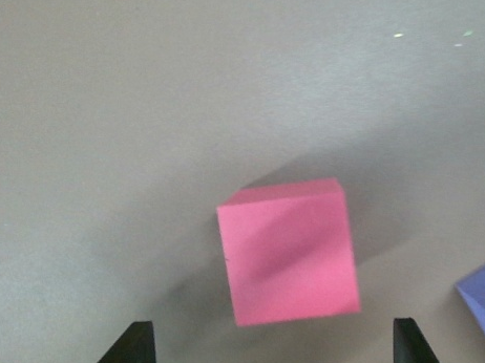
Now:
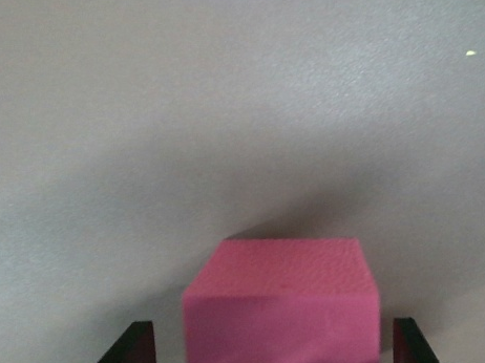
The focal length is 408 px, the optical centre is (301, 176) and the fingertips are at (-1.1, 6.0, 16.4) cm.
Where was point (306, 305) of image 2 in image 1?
[298, 204]
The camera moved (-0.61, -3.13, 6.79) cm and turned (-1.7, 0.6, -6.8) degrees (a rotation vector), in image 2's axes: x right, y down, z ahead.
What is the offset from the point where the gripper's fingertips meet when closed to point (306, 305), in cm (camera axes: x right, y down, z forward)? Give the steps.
Match in image 1: (298, 204)
Lens distortion: small
Corrected for the turn = (298, 204) rotated by (1.7, -0.6, 6.8) degrees = (291, 191)
Shift in y = 191 - 305 = -114 px
Pixels from centre = 191 - 176 = 15 px
Depth = (focal length · move down - pixels from centre · move ahead) / shift = (408 · (-3.13) - 15 · 6.79) / (-114) = (-1277.04 - 101.85) / (-114) = -1378.89 / (-114) = 12.1 cm
Right of the camera = (x - centre x) · depth / focal length = (306 - 301) · 12.1 / 408 = 0.1 cm
Down from the camera = (y - centre y) · depth / focal length = (305 - 176) · 12.1 / 408 = 3.8 cm
Offset = (right, down, depth) - fingertips = (0.1, 3.8, 12.1) - (-1.1, 6.0, 16.4) = (1.2, -2.2, -4.3) cm
Would the fingertips close on that exact spot? no
